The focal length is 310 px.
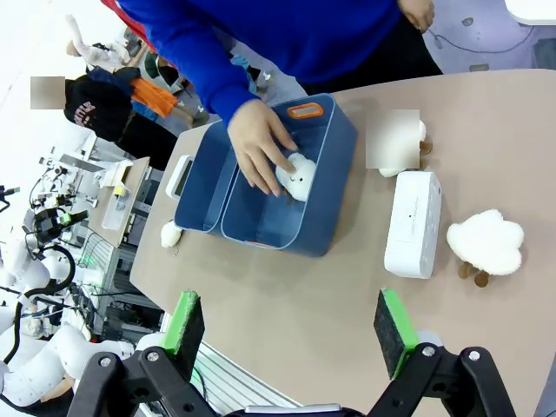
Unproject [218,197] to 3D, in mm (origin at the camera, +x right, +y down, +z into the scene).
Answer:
(-154, -40, 788)

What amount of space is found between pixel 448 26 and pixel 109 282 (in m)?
2.640

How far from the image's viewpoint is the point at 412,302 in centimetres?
39.8

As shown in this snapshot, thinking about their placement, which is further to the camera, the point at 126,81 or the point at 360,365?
the point at 126,81

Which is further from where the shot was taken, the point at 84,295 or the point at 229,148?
the point at 84,295

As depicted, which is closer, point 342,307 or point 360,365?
point 360,365

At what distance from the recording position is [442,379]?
0.085 meters

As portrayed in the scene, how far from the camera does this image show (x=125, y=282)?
2313mm

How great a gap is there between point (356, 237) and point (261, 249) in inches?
8.43

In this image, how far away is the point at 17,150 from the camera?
9.540 ft

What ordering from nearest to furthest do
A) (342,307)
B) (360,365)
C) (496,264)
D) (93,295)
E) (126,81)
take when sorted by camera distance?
1. (496,264)
2. (360,365)
3. (342,307)
4. (93,295)
5. (126,81)

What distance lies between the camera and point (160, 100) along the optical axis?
11.821 ft

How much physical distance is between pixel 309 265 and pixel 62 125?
13.540ft

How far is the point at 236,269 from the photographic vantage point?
66.6 centimetres

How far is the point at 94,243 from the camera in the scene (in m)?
2.135

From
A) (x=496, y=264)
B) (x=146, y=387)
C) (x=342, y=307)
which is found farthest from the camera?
(x=342, y=307)

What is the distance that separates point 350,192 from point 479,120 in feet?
0.819

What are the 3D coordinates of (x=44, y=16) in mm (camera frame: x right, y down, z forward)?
(-2993, -2520, 2606)

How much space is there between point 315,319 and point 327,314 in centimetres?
2.3

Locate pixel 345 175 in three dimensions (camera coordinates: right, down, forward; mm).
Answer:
(114, -65, 533)

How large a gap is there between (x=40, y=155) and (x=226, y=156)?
3.725m

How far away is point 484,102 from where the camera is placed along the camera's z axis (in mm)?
403

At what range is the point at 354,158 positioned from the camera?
549mm
